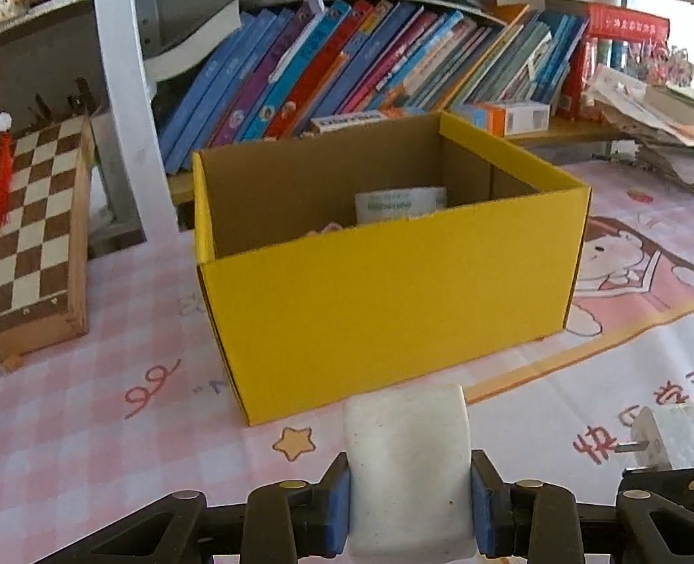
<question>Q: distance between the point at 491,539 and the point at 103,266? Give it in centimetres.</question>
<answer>Looks like 51.4cm.</answer>
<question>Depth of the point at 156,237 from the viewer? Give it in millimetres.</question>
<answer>Its depth is about 537mm.</answer>
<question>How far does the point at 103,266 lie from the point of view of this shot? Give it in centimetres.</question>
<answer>It's roughly 49.9cm from the lens.</answer>
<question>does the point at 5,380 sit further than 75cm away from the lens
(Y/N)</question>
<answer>N</answer>
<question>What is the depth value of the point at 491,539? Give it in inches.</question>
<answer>The point at 491,539 sits about 3.5in away.</answer>
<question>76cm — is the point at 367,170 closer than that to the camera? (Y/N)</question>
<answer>Y</answer>
